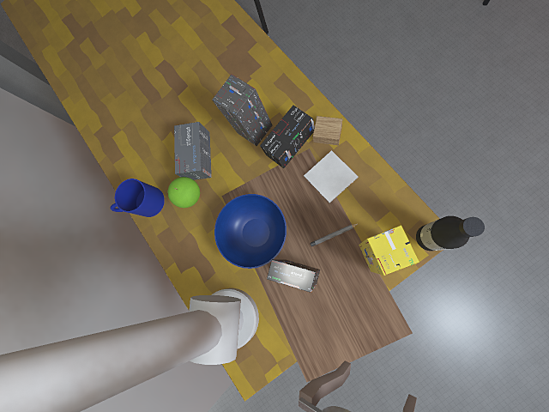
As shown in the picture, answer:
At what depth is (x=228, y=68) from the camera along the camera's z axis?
2.884 ft

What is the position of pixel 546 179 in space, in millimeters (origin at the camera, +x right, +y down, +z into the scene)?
(1310, -126, 1493)

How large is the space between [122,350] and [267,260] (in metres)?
0.377

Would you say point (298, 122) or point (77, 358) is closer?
point (77, 358)

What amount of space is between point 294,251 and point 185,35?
716mm

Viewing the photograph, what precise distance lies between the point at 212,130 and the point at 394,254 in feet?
1.899

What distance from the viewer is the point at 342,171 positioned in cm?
75.7

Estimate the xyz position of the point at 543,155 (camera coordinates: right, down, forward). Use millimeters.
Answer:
(1311, -245, 1514)

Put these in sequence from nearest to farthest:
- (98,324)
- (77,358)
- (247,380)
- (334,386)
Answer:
(77,358) → (334,386) → (247,380) → (98,324)

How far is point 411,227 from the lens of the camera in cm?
71.3

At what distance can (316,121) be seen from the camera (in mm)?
758

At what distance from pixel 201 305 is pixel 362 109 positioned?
58.38 inches

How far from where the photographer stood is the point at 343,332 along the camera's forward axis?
27.63 inches

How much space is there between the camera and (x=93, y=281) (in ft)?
3.346

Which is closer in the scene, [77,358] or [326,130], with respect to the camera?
[77,358]

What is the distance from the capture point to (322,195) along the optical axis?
0.756 meters

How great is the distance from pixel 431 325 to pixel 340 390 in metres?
0.539

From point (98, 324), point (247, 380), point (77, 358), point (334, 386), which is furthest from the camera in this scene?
point (98, 324)

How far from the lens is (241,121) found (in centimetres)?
68.0

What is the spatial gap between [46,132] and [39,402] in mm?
1475

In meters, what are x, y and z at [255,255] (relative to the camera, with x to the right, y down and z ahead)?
(-0.047, 0.120, 0.758)

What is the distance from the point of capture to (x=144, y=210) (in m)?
0.786
